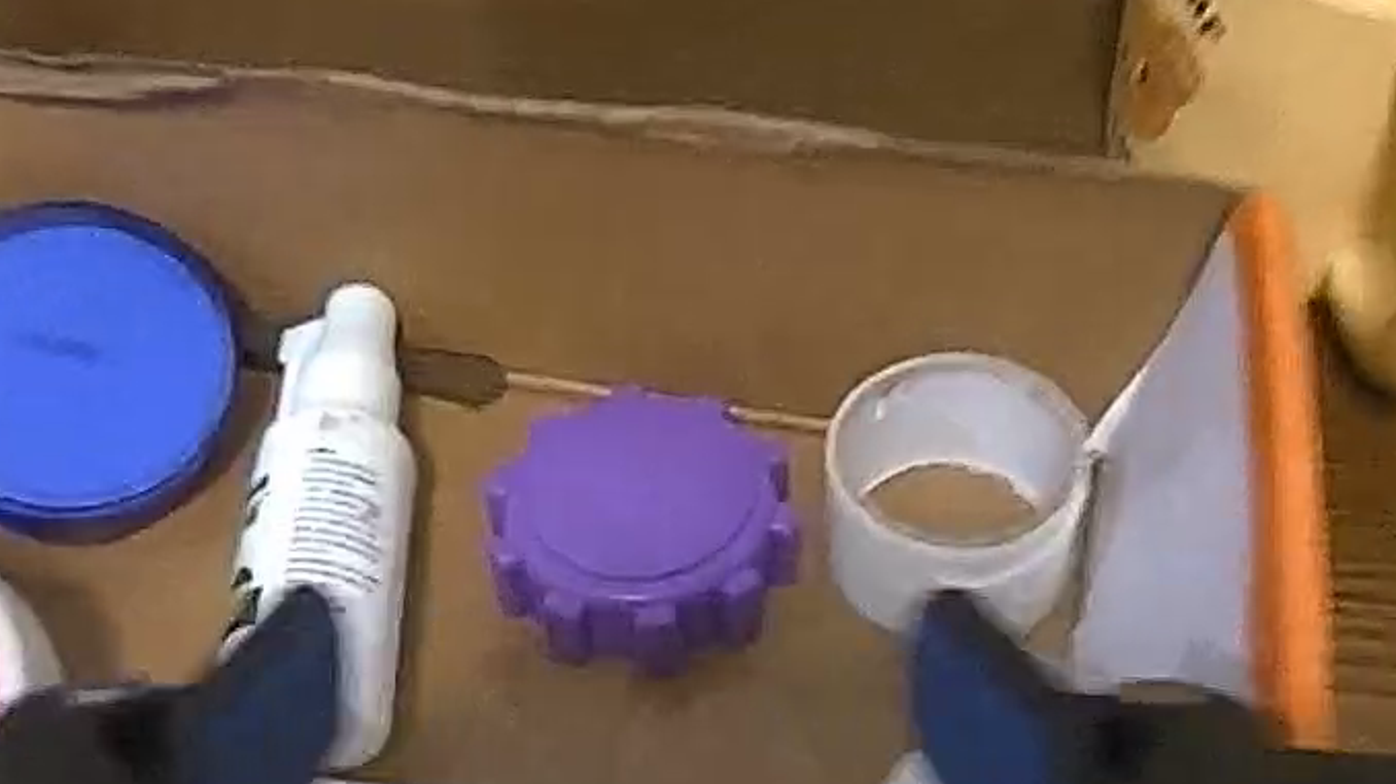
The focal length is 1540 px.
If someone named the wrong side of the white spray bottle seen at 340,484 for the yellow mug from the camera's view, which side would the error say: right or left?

left

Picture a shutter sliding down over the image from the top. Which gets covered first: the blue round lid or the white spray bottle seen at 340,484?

the blue round lid

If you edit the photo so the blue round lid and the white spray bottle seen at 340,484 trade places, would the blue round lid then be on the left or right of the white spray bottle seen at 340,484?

right

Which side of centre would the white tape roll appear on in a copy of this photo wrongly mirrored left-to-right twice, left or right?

right

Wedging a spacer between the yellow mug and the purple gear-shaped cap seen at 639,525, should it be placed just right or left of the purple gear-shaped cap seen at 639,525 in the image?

right

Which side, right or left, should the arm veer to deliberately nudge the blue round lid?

left

